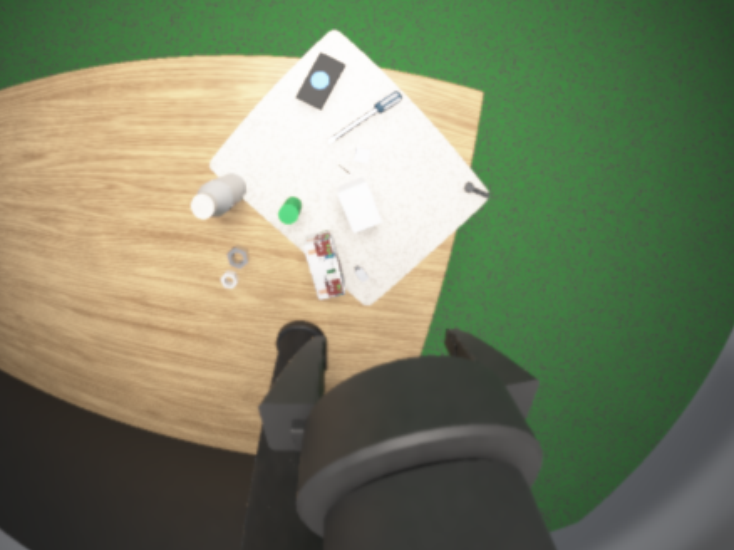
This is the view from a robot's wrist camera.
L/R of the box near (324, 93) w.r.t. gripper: left
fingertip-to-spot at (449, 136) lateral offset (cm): 14.1 right
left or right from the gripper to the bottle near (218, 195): left
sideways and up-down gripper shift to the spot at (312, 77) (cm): 6.0 left and 19.9 up
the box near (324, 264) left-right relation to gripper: left
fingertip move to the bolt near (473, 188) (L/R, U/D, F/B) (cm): 17.9 right, 4.8 up and 31.7 forward
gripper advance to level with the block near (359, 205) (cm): 27.7
